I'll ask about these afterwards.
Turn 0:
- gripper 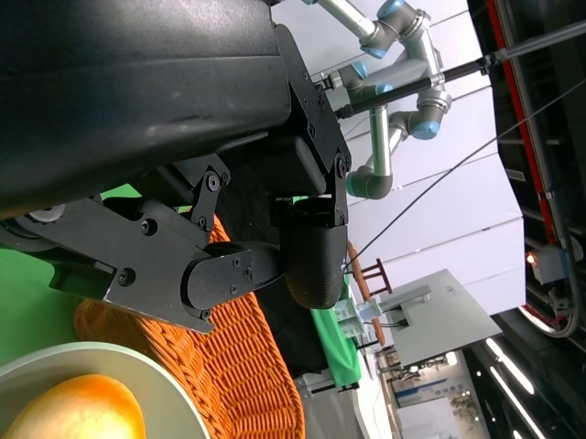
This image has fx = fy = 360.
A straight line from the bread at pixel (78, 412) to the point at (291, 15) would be 1.96 m long.
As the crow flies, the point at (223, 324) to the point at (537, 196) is 4.92 m.
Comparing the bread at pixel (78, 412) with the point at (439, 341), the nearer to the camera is the bread at pixel (78, 412).
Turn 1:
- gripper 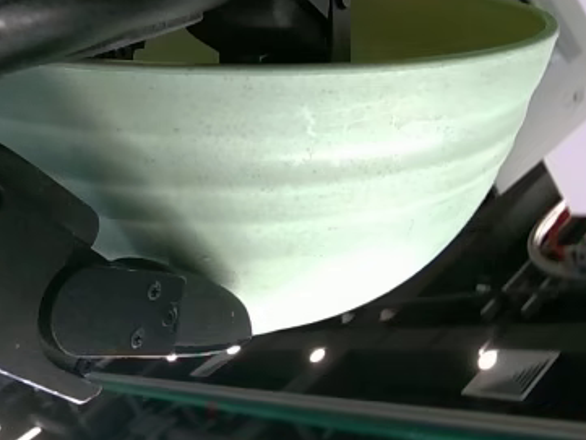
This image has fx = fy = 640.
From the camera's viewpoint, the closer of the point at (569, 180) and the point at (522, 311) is the point at (569, 180).
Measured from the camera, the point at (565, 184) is 2.34 m away.
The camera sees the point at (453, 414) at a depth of 3.71 m.
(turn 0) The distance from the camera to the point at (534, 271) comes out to 4.06 m.
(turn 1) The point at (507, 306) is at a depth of 4.54 m.
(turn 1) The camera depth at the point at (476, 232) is 5.23 m.
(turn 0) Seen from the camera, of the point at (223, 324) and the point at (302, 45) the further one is the point at (302, 45).
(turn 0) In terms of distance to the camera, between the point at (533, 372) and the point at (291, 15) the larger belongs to the point at (533, 372).
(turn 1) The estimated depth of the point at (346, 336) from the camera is 5.20 m.
